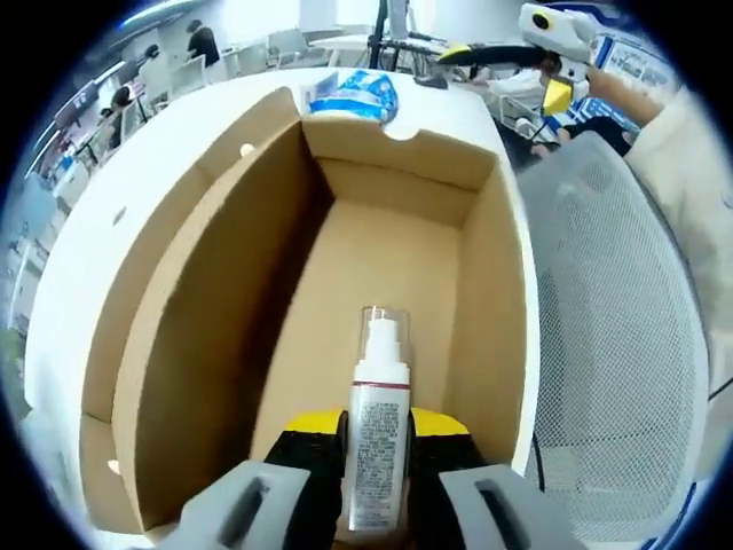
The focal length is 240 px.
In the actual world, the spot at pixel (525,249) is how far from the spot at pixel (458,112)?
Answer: 44.4 cm
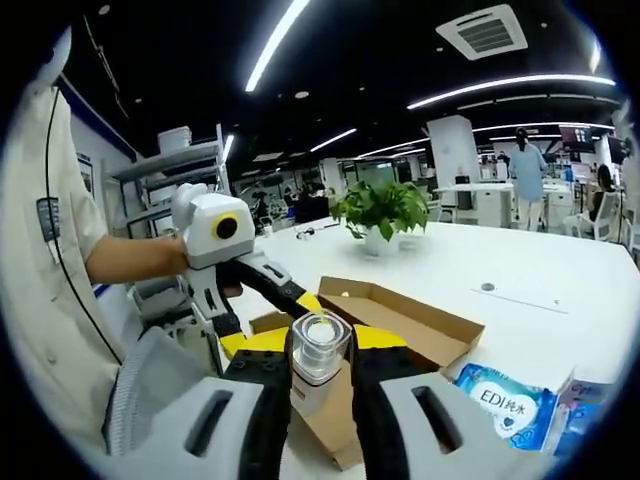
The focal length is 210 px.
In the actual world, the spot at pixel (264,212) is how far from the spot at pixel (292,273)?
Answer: 530.6 cm
